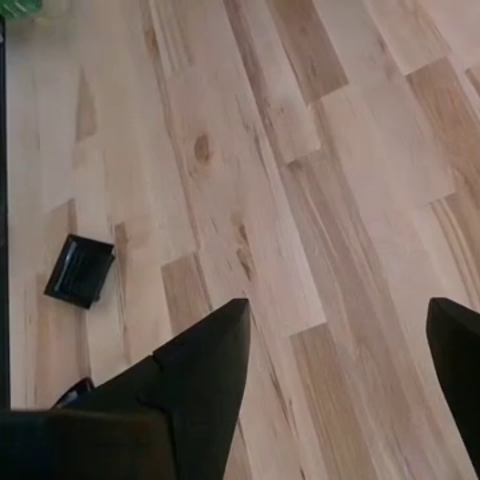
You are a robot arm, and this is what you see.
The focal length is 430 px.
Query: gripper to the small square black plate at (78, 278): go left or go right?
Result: left
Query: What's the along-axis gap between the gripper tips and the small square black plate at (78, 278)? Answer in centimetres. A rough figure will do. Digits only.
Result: 27
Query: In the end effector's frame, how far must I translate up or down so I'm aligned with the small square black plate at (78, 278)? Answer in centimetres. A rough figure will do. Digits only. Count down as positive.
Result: 12
